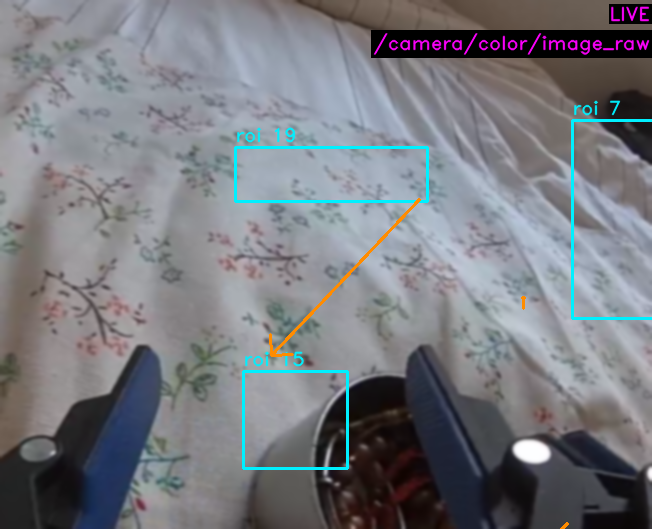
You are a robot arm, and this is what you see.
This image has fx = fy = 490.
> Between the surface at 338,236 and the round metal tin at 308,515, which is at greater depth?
the surface at 338,236
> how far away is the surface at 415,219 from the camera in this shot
around 0.390 m
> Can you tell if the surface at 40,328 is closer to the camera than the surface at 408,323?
yes
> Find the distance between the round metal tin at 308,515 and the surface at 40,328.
around 0.130 m
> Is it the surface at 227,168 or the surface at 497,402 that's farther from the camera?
the surface at 227,168
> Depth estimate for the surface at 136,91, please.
around 0.370 m
